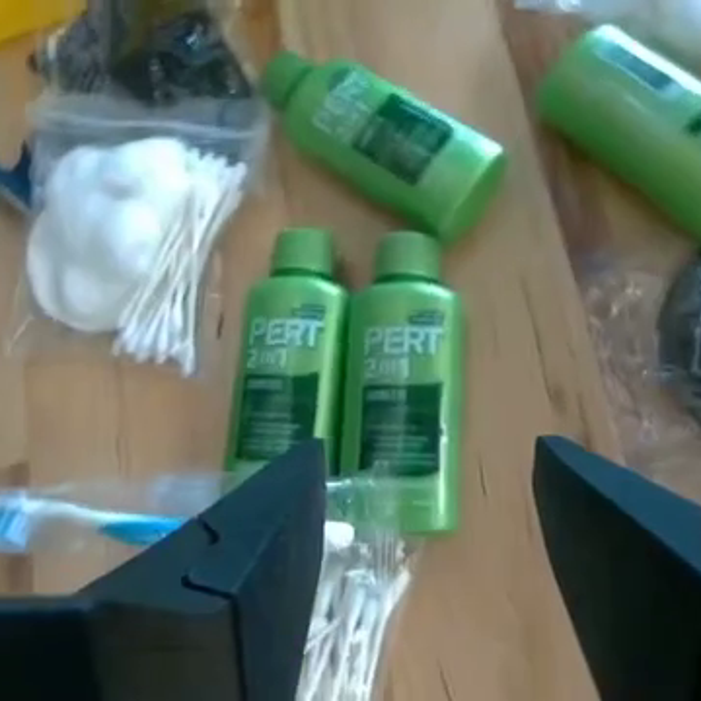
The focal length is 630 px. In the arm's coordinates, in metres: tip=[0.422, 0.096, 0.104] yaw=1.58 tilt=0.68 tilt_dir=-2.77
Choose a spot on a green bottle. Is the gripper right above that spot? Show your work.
Green bottle: at (417, 162)
Going straight down, the gripper lands at: (499, 487)
Error right in the image ≈ -0.020 m
Error up in the image ≈ 0.106 m
Image right, in the arm's axes = (cos(yaw), sin(yaw)) = (cos(1.58), sin(1.58)) = (-0.009, 1.000)
Image up, in the arm's axes = (-sin(yaw), cos(yaw)) = (-1.000, -0.009)
Move = error right * image right + error up * image up = -0.020 * (-0.009, 1.000) + 0.106 * (-1.000, -0.009) = (-0.106, -0.021) m
New position = tip + move = (0.422, 0.096) + (-0.106, -0.021) = (0.316, 0.075) m
Distance to move = sqrt((-0.106)^2 + (-0.021)^2) = 0.108 m
Lined up (within 0.02 m)? 0.108 >= 0.02, so no
